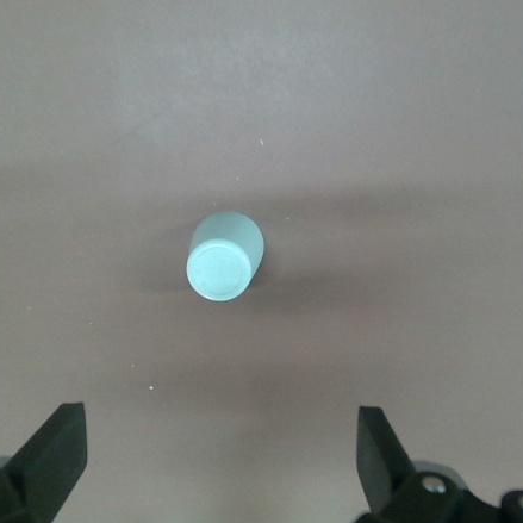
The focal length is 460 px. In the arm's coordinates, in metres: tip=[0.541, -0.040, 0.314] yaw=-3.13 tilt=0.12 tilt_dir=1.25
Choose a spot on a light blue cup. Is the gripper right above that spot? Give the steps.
Light blue cup: pixel (228, 242)
Going straight down, the gripper lands at: (253, 249)
Error right in the picture: about -0.021 m
Error up in the picture: about 0.012 m
Picture right, in the arm's axes = (cos(yaw), sin(yaw)) = (cos(-3.13), sin(-3.13)) = (-1.000, -0.012)
Picture up, in the arm's axes = (-sin(yaw), cos(yaw)) = (0.012, -1.000)
Move = error right * picture right + error up * picture up = -0.021 * (-1.000, -0.012) + 0.012 * (0.012, -1.000) = (0.021, -0.012) m
Goal = tip + move = (0.541, -0.040) + (0.021, -0.012) = (0.562, -0.052) m
Distance to move = sqrt(0.021^2 + (-0.012)^2) = 0.024 m
Lined up (within 0.02 m)? 0.024 >= 0.02, so no
